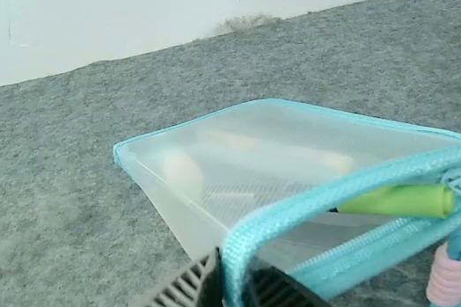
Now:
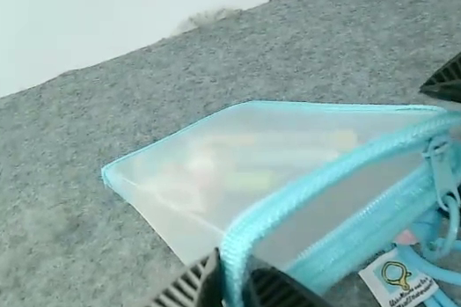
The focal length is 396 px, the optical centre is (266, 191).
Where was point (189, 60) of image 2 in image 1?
[222, 62]
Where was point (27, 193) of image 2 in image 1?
[42, 178]
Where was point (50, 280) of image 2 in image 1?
[54, 269]
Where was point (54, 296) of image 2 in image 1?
[56, 287]
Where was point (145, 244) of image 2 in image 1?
[158, 243]
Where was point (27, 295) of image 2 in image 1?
[29, 282]
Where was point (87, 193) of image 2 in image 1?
[104, 184]
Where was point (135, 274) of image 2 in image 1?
[145, 273]
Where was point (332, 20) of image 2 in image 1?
[371, 37]
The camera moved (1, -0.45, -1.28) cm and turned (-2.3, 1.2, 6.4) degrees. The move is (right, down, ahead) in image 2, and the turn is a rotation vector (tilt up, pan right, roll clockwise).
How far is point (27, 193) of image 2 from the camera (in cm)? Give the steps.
Match in image 1: (42, 178)
Lens distortion: small
Without the rotation = (42, 178) rotated by (2.3, -1.2, -6.4) degrees = (30, 188)
Shift in y = 188 - 193 = -5 px, too small to triangulate
Depth by eye ≈ 29.9 cm
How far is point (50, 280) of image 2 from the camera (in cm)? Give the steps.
Match in image 1: (54, 269)
Lens distortion: small
Without the rotation = (54, 269) rotated by (2.3, -1.2, -6.4) degrees = (54, 277)
Shift in x = 54 - 50 = 4 px, too small to triangulate
Depth by eye ≈ 24.6 cm
